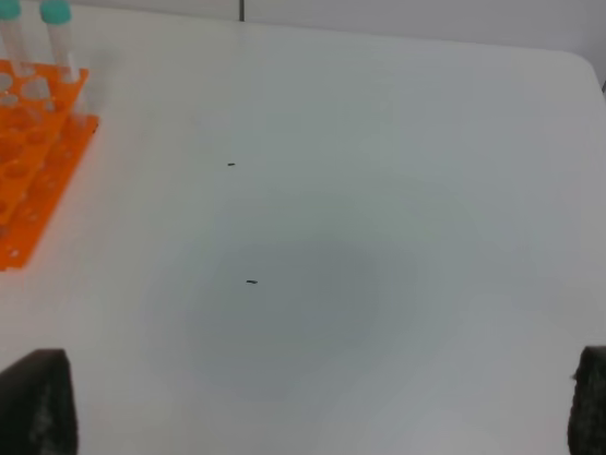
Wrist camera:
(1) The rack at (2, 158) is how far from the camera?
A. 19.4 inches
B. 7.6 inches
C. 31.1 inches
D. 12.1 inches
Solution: A
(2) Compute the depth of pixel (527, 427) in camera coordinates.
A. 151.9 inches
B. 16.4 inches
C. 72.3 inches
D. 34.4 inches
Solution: B
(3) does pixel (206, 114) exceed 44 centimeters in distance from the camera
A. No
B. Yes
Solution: B
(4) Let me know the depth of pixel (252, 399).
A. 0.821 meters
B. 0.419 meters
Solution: B
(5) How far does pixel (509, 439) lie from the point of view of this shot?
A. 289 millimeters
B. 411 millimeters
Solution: B
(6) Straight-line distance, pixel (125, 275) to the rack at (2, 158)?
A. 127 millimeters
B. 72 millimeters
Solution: A
